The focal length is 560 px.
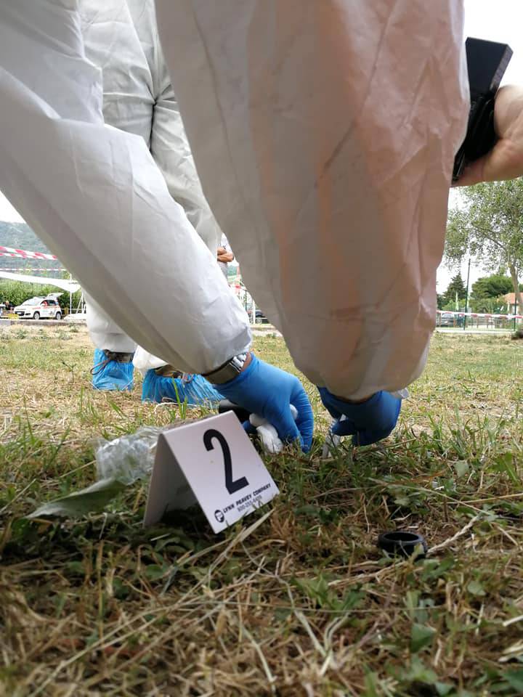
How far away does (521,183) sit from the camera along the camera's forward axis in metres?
14.1

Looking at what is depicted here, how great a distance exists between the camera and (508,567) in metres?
0.60

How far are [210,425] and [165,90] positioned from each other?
1.27 m

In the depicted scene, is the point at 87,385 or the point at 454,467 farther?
the point at 87,385

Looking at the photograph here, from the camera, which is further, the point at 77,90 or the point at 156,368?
the point at 156,368

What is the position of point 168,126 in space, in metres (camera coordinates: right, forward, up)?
(-0.28, 1.68, 0.67)

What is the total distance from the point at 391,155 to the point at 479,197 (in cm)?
1622

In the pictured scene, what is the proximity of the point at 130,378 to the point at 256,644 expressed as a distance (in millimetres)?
1941

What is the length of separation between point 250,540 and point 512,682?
1.09 feet

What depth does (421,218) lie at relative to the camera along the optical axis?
606 millimetres

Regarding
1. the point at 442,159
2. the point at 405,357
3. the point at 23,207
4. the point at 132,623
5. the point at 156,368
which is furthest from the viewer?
the point at 156,368

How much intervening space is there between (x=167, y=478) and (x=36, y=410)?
1.11 metres

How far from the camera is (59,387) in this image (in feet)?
7.22

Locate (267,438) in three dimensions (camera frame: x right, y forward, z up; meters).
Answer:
(0.01, 1.08, -0.17)

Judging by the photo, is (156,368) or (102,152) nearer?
(102,152)

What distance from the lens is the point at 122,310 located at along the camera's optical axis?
3.02ft

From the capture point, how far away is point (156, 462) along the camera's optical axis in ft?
2.14

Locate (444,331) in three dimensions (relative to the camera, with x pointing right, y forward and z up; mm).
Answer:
(4784, 14539, 447)

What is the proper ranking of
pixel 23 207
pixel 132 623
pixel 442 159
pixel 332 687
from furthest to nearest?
pixel 23 207
pixel 442 159
pixel 132 623
pixel 332 687

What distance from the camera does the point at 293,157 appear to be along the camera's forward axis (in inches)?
21.9

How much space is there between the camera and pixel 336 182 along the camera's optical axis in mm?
559

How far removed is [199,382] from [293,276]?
4.48 feet

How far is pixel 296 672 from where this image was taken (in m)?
0.43
